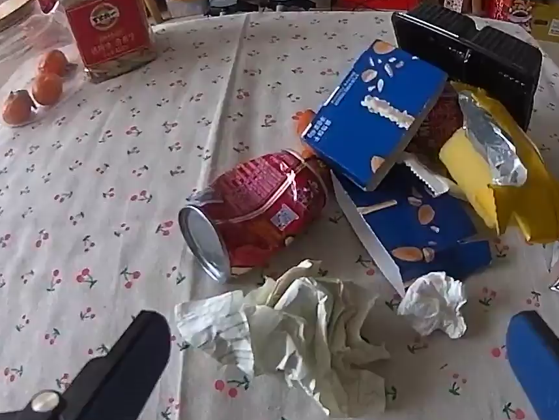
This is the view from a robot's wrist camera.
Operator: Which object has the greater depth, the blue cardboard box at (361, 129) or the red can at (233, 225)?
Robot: the blue cardboard box
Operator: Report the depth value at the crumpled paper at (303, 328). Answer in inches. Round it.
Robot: about 7 inches
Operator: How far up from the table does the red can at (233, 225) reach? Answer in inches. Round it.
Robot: about 2 inches
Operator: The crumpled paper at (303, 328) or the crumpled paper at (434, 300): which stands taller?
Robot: the crumpled paper at (303, 328)
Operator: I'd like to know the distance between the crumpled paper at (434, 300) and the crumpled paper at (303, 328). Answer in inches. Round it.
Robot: about 3 inches
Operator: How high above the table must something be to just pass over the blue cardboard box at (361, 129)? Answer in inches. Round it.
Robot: about 3 inches
